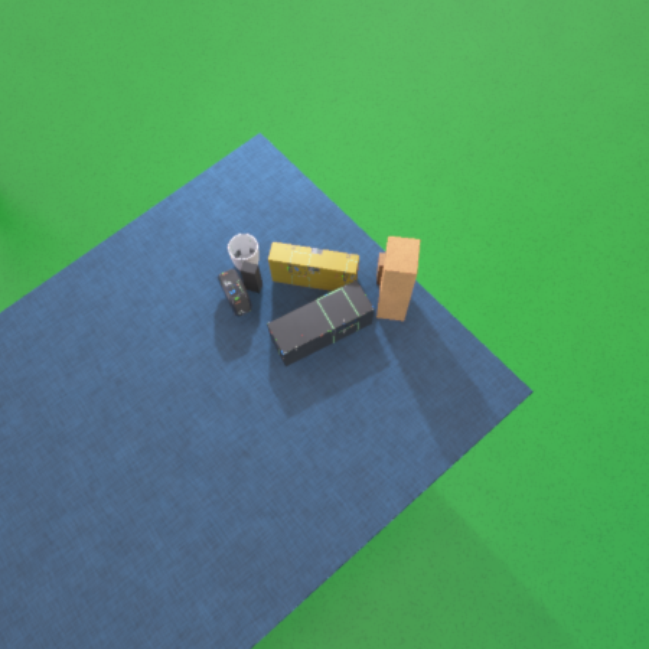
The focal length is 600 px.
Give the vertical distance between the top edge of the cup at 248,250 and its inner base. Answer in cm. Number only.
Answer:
6
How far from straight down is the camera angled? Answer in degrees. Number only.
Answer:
23
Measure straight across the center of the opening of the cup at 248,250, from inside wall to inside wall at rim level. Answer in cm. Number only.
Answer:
5
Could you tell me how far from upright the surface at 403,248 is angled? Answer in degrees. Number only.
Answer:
90
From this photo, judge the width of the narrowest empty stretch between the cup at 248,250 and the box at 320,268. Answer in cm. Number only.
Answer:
3
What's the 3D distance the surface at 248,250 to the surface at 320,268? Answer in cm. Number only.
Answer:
17
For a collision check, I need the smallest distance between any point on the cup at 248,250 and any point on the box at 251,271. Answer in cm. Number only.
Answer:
1
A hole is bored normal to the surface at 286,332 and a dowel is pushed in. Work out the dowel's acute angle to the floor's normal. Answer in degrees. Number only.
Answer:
0
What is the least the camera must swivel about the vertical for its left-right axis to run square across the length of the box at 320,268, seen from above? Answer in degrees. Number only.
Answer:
78
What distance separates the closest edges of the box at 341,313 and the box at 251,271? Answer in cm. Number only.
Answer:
9
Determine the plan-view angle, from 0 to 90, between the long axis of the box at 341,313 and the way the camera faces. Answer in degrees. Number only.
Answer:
63
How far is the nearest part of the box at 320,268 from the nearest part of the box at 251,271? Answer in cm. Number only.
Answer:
2
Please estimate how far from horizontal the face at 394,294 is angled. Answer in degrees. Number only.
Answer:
90
